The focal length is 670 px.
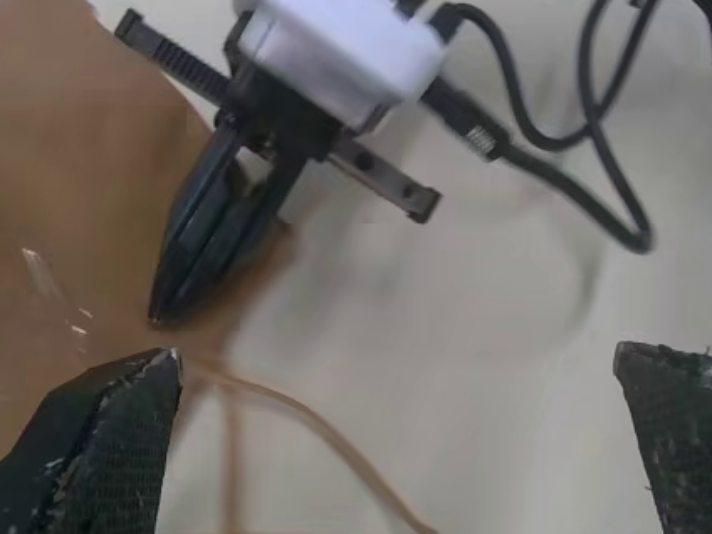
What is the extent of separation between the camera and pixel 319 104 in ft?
0.65

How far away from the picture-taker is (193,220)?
0.23 metres

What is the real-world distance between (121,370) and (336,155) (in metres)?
0.16

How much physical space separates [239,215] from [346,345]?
0.07 meters

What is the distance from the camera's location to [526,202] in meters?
0.30

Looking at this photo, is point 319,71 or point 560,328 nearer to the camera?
point 319,71

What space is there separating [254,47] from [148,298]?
11.3 cm

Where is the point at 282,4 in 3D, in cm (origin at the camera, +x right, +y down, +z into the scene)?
(-1.9, -6.9, 17.9)

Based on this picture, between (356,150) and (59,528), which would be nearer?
(59,528)

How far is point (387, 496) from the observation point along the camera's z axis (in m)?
0.23

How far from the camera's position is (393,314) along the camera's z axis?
26.9 cm

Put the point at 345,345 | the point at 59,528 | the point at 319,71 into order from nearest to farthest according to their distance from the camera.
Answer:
the point at 59,528, the point at 319,71, the point at 345,345

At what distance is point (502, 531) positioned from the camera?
220mm

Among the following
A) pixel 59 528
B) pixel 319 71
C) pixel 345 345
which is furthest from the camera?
pixel 345 345

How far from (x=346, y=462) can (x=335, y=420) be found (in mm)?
16

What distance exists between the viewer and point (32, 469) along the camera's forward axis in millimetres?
64

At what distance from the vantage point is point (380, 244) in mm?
289

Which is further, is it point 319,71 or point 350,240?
point 350,240

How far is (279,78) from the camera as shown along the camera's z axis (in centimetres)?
19.6

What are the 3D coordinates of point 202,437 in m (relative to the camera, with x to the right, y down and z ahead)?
(-0.055, 0.062, 0.237)

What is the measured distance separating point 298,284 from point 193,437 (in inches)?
2.94

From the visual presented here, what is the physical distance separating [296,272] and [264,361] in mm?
42

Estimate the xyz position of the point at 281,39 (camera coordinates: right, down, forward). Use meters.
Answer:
(-0.020, -0.062, 0.187)
